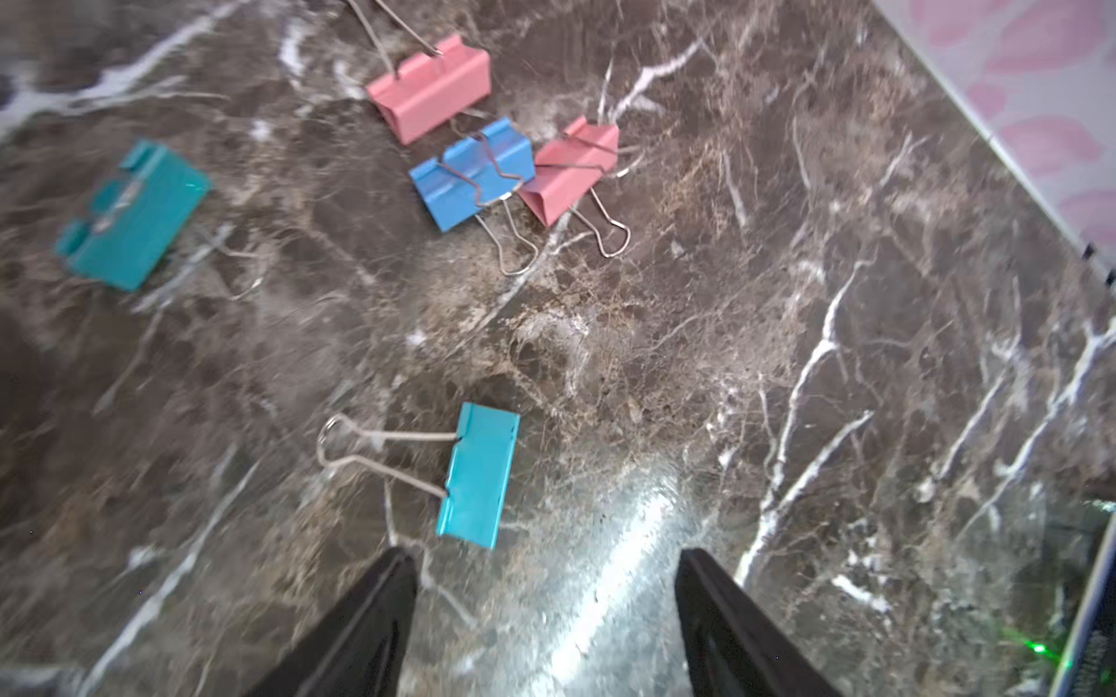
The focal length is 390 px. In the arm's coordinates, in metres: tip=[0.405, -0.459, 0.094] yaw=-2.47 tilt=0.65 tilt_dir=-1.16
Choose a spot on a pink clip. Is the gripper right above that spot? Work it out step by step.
Pink clip: at (439, 85)
Going straight down, the gripper lands at: (508, 495)
Error right in the picture: about -0.035 m
Error up in the picture: about 0.171 m
Picture right, in the arm's axes = (cos(yaw), sin(yaw)) = (cos(-2.47), sin(-2.47)) = (-0.783, -0.622)
Picture up, in the arm's axes = (-sin(yaw), cos(yaw)) = (0.622, -0.783)
Move = error right * picture right + error up * picture up = -0.035 * (-0.783, -0.622) + 0.171 * (0.622, -0.783) = (0.134, -0.112) m
Target = tip + move = (0.405, -0.459) + (0.134, -0.112) = (0.539, -0.571) m
Length of the move = sqrt(0.134^2 + (-0.112)^2) = 0.175 m
Lined up (within 0.02 m)? 0.175 >= 0.02, so no
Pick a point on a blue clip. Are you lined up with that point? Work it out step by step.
Blue clip: at (110, 245)
Going straight down, the gripper lands at: (508, 495)
Error right in the picture: about -0.147 m
Error up in the picture: about 0.091 m
Picture right, in the arm's axes = (cos(yaw), sin(yaw)) = (cos(-2.47), sin(-2.47)) = (-0.783, -0.622)
Picture up, in the arm's axes = (-sin(yaw), cos(yaw)) = (0.622, -0.783)
Move = error right * picture right + error up * picture up = -0.147 * (-0.783, -0.622) + 0.091 * (0.622, -0.783) = (0.172, 0.020) m
Target = tip + move = (0.405, -0.459) + (0.172, 0.020) = (0.577, -0.439) m
Length of the move = sqrt(0.172^2 + 0.020^2) = 0.173 m
Lined up (within 0.02 m)? 0.173 >= 0.02, so no
